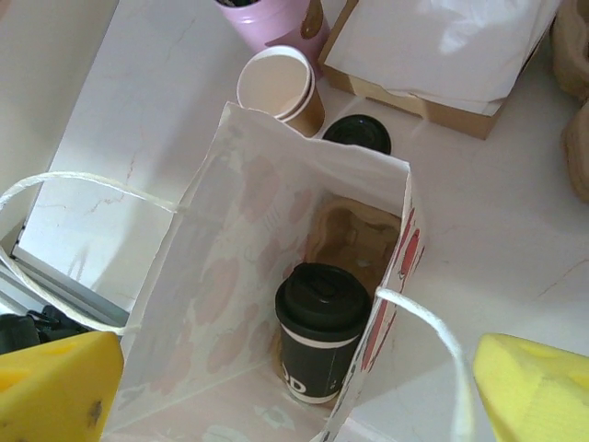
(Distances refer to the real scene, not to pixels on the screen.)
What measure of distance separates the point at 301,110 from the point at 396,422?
34.8 cm

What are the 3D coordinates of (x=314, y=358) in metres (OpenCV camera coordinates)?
(0.019, 0.122, 0.320)

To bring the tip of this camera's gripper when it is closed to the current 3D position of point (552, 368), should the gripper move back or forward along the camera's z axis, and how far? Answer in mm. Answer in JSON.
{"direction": "back", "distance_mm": 22}

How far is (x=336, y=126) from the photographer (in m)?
0.456

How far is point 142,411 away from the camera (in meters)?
0.237

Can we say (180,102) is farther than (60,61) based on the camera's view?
No

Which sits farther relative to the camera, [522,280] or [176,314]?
[522,280]

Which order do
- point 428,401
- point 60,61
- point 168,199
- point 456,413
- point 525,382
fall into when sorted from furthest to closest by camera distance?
point 60,61
point 168,199
point 428,401
point 456,413
point 525,382

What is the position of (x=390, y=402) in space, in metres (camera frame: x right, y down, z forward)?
(0.105, 0.196, 0.387)

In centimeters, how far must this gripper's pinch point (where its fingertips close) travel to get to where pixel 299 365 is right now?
26.2

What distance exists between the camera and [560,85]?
13.93 inches

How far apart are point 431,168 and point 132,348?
1.159 ft

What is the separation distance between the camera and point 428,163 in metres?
0.420

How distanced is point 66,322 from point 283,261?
42.0 centimetres

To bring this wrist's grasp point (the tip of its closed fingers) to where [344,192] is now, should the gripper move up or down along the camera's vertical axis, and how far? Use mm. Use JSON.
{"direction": "up", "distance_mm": 60}

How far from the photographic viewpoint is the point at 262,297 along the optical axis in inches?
14.14

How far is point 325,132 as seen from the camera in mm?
472

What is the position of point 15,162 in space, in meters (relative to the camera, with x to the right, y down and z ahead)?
(-0.531, -0.112, 0.685)

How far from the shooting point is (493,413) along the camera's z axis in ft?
0.285

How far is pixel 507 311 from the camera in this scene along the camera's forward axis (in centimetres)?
36.3

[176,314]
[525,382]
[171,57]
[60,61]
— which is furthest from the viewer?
[60,61]

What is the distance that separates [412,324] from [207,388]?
223mm

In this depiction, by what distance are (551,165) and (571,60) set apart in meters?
0.104

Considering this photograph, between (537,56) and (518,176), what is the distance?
0.451 feet

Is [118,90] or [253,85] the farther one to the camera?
[118,90]

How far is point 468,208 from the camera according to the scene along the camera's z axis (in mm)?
395

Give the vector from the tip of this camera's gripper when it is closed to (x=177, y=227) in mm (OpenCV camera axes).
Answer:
(-73, -29, 130)
